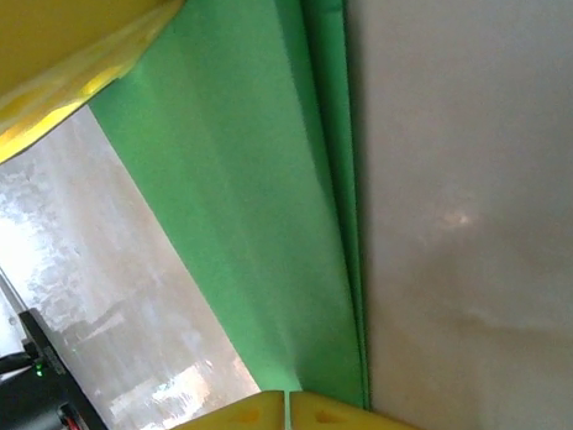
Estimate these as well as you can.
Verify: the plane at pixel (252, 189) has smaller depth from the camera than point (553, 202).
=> No.
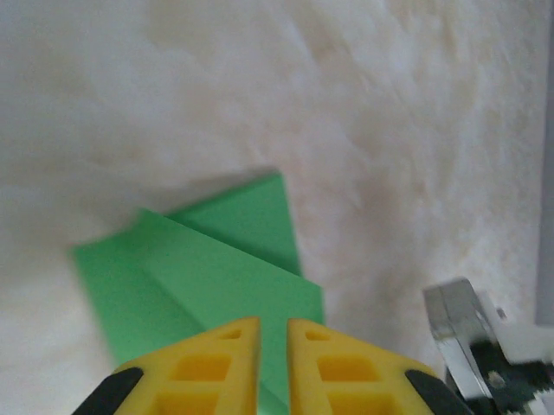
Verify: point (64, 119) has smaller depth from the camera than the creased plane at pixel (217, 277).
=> Yes.
